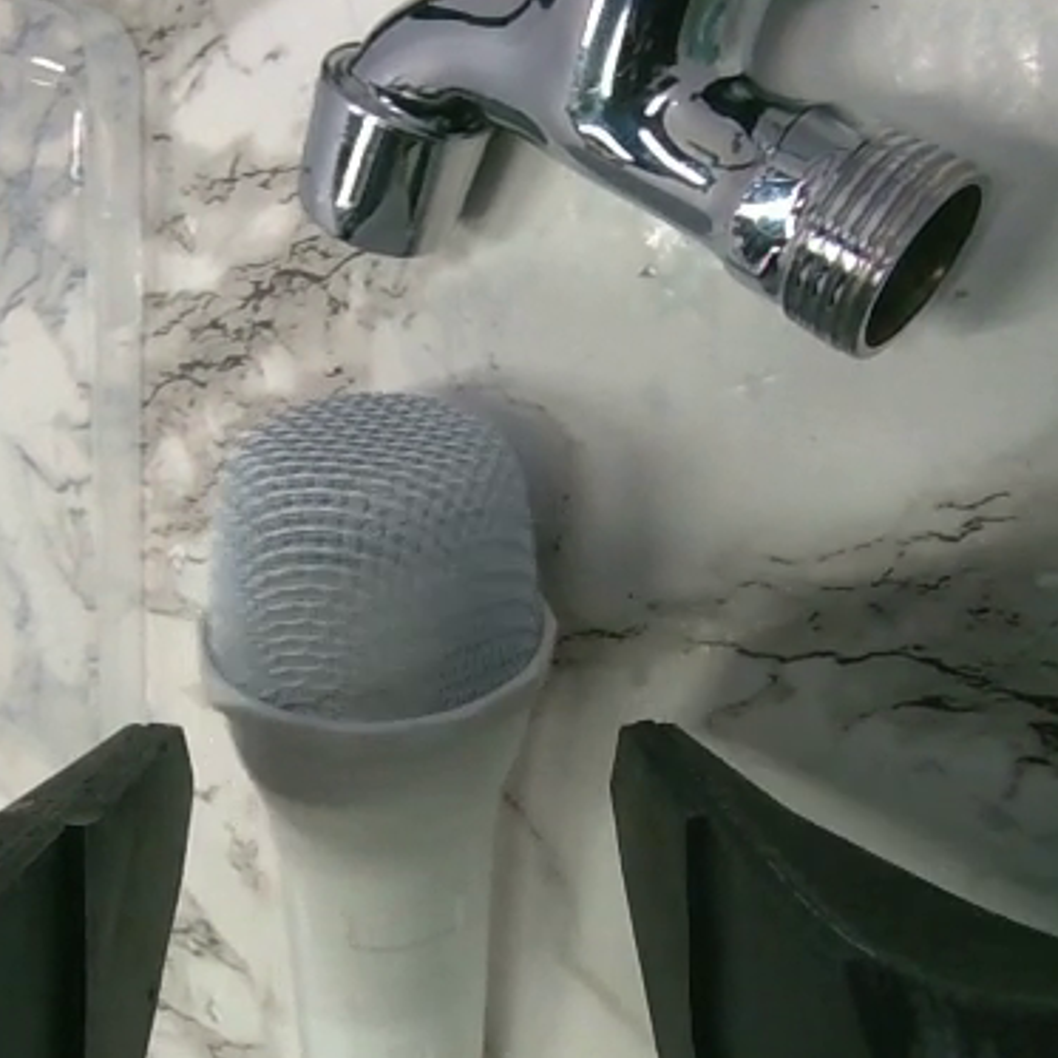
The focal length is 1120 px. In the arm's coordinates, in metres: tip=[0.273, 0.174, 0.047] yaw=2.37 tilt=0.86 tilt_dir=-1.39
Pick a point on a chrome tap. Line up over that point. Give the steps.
Chrome tap: pixel (625, 89)
Going straight down, the gripper lands at: (401, 751)
Offset right in the picture ≈ 0.022 m
Offset up in the picture ≈ 0.080 m
Picture right, in the arm's axes = (cos(yaw), sin(yaw)) = (cos(2.37), sin(2.37)) = (-0.717, 0.697)
Picture up, in the arm's axes = (-sin(yaw), cos(yaw)) = (-0.697, -0.717)
Move = offset right * picture right + offset up * picture up = 0.022 * (-0.717, 0.697) + 0.080 * (-0.697, -0.717) = (-0.072, -0.042) m
Goal = tip + move = (0.273, 0.174) + (-0.072, -0.042) = (0.201, 0.132) m
Length of the move = sqrt((-0.072)^2 + (-0.042)^2) = 0.083 m
Lined up before moving (within 0.02 m)? 0.083 >= 0.02, so no
